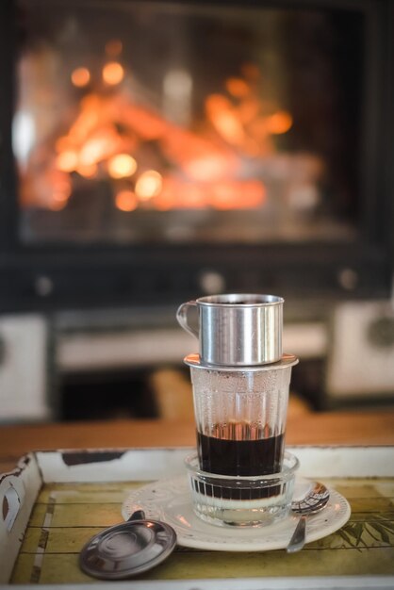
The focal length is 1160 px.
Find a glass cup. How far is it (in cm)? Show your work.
Pixel: (240, 417)
Opposite edges: (239, 475), (241, 369)
Size in the image = √((241 − 239)² + (475 − 369)²) = 106 px
True size ≈ 7.5 cm
Distance = focal length × true size ÷ size in the image = 1160 × 7.5 ÷ 106 = 82.1 cm
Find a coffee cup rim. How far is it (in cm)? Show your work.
Pixel: (239, 303)
Opposite edges: (196, 300), (284, 300)
Size in the image = 284 − 196 = 88 px
True size ≈ 6.3 cm
Distance = focal length × true size ÷ size in the image = 1160 × 6.3 ÷ 88 = 83.0 cm
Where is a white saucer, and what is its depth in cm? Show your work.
Pixel: (227, 535)
Opposite edges: (122, 509), (338, 528)
Size in the image = √((338 − 122)² + (528 − 509)²) = 217 px
True size ≈ 15.0 cm
Distance = focal length × true size ÷ size in the image = 1160 × 15.0 ÷ 217 = 80.2 cm
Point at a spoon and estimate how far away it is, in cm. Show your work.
Pixel: (304, 511)
Opposite edges: (288, 552), (320, 483)
Size in the image = √((320 − 288)² + (552 − 483)²) = 76 px
True size ≈ 5.4 cm
Distance = focal length × true size ÷ size in the image = 1160 × 5.4 ÷ 76 = 82.4 cm
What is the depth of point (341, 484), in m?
0.91
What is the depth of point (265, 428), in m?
0.83
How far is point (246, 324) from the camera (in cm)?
78.8
